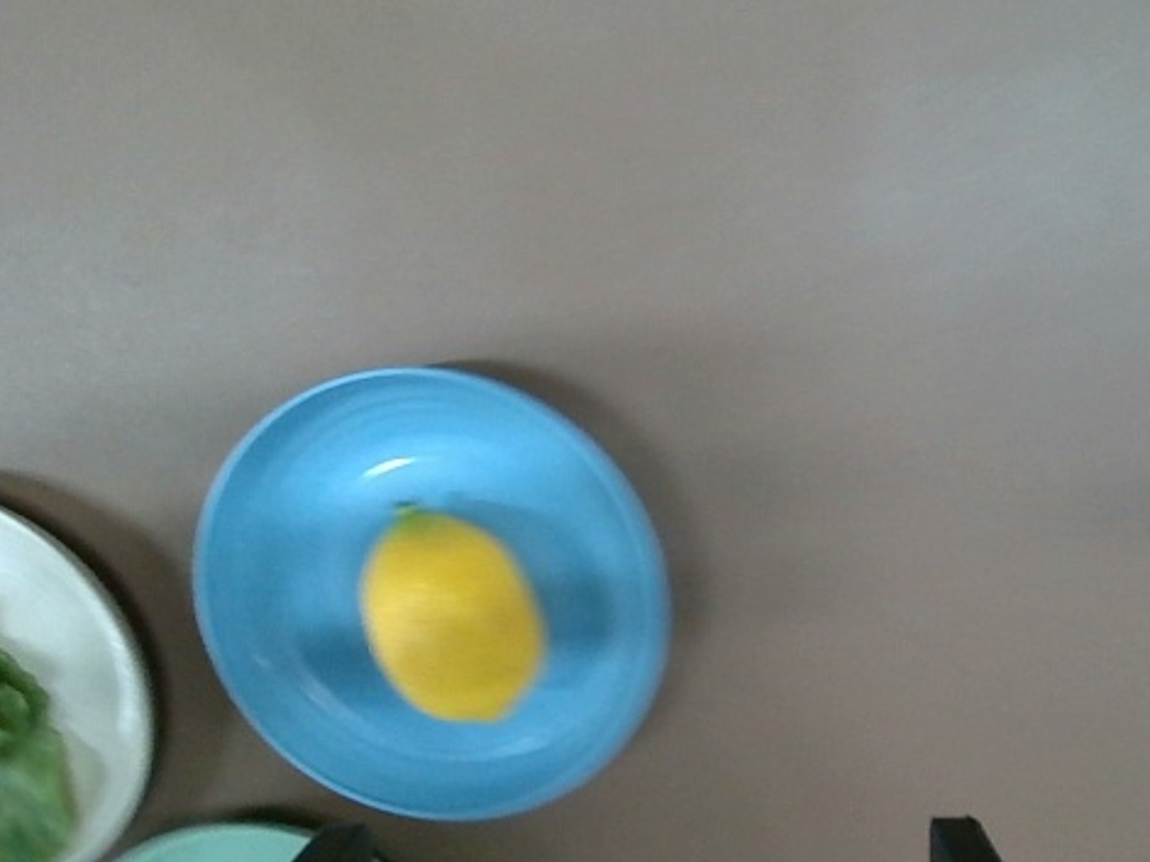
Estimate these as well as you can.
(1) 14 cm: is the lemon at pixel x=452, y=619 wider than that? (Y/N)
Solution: N
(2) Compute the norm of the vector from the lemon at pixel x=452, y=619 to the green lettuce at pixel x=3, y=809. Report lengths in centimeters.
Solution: My estimate is 26.3 cm.
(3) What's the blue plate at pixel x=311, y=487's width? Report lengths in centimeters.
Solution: The blue plate at pixel x=311, y=487: about 20.2 cm.
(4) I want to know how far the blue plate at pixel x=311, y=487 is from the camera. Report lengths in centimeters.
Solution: The blue plate at pixel x=311, y=487 sits about 40.0 cm away.
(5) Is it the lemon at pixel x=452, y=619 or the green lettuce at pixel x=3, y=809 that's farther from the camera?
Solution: The more distant is the green lettuce.
